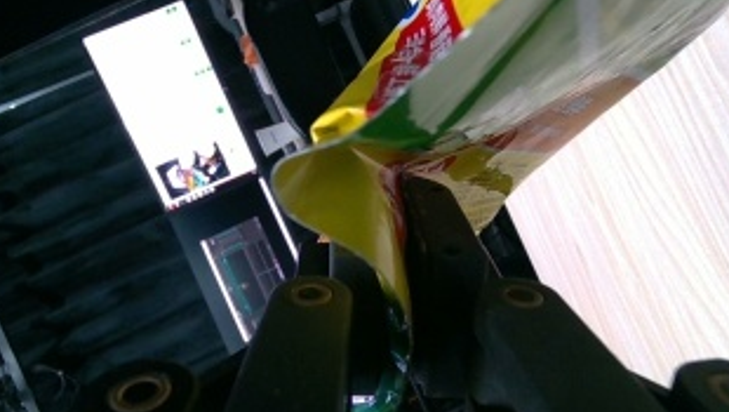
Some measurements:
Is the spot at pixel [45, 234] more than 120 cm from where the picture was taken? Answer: Yes.
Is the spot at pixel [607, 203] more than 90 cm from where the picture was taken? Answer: No.
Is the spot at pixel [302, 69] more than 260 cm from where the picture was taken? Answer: No.
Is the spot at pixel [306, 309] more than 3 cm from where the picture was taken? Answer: Yes.
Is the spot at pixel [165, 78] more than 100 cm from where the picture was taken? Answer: Yes.
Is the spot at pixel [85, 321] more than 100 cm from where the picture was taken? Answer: Yes.
